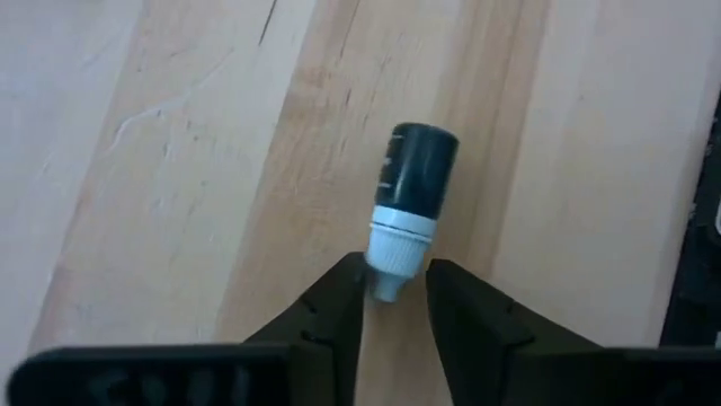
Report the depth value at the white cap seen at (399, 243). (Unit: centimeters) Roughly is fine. 9 centimeters, roughly.
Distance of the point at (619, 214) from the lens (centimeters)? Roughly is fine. The depth is 12 centimeters.
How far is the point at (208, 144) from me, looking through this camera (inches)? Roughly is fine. Roughly 4 inches from the viewpoint.
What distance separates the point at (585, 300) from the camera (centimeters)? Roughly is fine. Depth: 11 centimeters.
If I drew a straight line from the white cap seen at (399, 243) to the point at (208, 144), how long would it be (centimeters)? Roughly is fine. Close to 6 centimeters.
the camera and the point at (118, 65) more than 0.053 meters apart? Yes.
